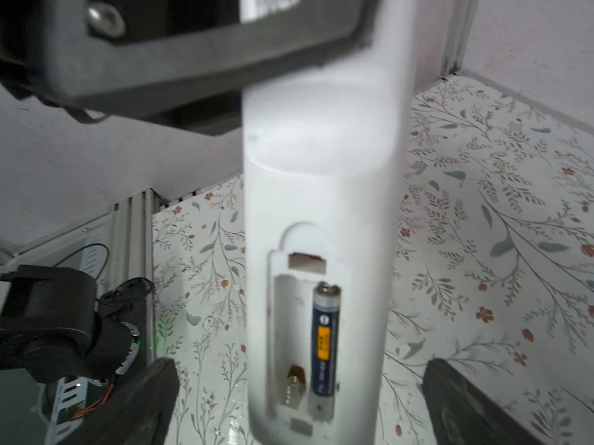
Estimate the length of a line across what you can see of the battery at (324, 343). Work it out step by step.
Real size ≈ 4.4 cm
Edge pixels: (321, 420), (327, 283)
Size in pixels = √((327 − 321)² + (420 − 283)²) = 137 px
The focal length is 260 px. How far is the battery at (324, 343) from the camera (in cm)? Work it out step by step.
Distance from the camera = focal length × real size / size in pixels = 260 × 4.4 / 137 = 8.4 cm
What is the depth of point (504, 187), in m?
0.376
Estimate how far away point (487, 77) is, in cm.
56.0
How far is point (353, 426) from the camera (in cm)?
8.2
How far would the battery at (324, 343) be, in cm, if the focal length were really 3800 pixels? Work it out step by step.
Distance from the camera = focal length × real size / size in pixels = 3800 × 4.4 / 137 = 122.0 cm
